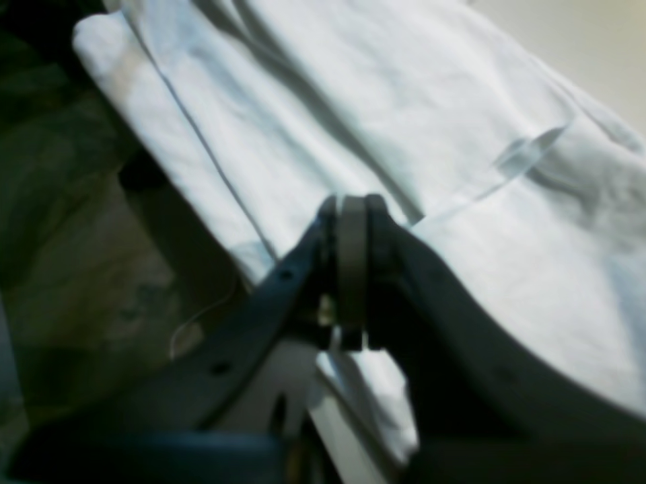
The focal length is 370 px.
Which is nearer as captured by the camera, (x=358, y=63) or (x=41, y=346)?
(x=358, y=63)

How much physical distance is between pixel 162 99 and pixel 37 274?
1.211 metres

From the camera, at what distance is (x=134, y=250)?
3.603ft

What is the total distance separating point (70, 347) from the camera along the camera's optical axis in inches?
43.17

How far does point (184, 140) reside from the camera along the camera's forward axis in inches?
10.22

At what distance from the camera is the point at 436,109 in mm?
212

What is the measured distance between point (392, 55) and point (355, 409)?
209mm

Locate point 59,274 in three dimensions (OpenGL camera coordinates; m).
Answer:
(-0.776, -0.097, -1.171)

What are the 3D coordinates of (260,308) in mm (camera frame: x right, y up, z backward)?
(-12, -14, -76)

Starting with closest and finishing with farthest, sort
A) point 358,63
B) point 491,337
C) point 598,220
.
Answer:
1. point 491,337
2. point 598,220
3. point 358,63

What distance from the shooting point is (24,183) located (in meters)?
1.310

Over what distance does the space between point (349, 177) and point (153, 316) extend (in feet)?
3.149

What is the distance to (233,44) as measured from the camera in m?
0.273

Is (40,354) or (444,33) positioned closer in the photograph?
(444,33)

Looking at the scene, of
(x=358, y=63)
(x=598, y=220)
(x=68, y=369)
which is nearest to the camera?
(x=598, y=220)

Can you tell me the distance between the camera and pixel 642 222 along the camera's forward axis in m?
0.164

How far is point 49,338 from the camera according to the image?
1.129 m

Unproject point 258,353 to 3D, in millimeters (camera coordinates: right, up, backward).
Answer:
(-11, -19, -64)

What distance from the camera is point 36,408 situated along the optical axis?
1088mm

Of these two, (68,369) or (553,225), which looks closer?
(553,225)

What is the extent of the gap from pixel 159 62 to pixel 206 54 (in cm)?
3.4

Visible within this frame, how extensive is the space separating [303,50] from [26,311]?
1312mm

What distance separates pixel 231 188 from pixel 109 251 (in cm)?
104.3
